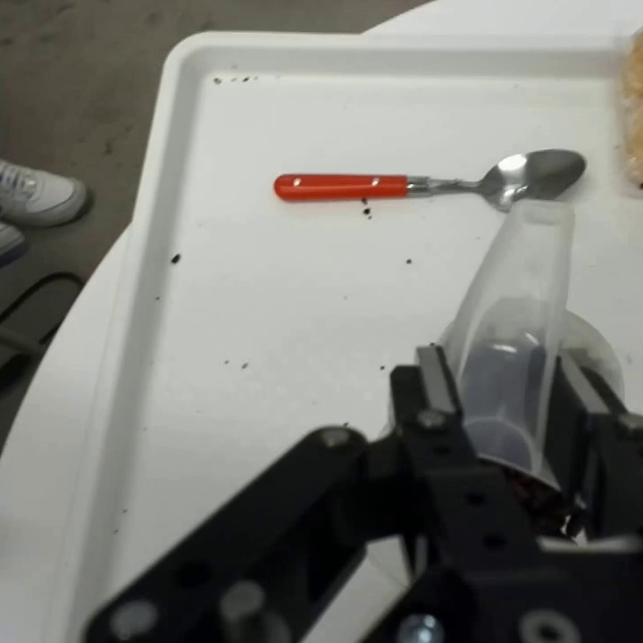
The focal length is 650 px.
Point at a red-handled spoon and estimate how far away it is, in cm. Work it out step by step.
Location: (350, 187)
Edge pixels: (295, 202), (581, 175)
Size in the image = sqrt((581 - 295)^2 + (202 - 175)^2) = 287 px
Physical size ≈ 18.0 cm
Distance from the camera = focal length * physical size / size in the image = 650 * 18.0 / 287 = 40.8 cm
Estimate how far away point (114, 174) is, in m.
1.356
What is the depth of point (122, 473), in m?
0.374
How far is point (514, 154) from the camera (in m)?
0.423
